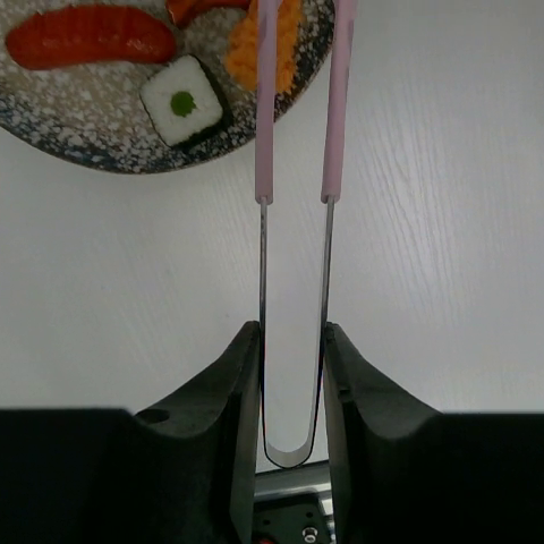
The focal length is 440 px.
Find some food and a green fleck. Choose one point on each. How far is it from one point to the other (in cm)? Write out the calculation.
Food: pixel (75, 34), depth ~ 23.6 cm
Green fleck: pixel (183, 104), depth ~ 24.9 cm
Gap across the image ~ 6.4 cm
Depth gap = 24.9 - 23.6 = 1.3 cm
Distance = sqrt(gap across the image**2 + depth gap**2) = sqrt(6.4**2 + 1.3**2) = 6.5 cm
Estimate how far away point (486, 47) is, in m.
0.26
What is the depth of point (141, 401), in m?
0.36
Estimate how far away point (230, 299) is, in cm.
32.8
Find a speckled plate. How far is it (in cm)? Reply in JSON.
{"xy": [82, 113], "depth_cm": 27.4}
